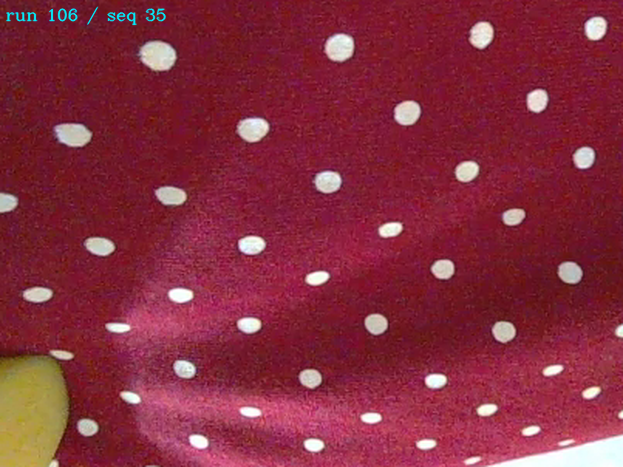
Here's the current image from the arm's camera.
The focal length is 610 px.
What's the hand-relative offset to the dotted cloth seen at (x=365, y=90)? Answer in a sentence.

The fingertips will meet the dotted cloth seen at (x=365, y=90) after a gripper-frame move of 0.000 m right, 0.046 m up and 0.002 m forward.

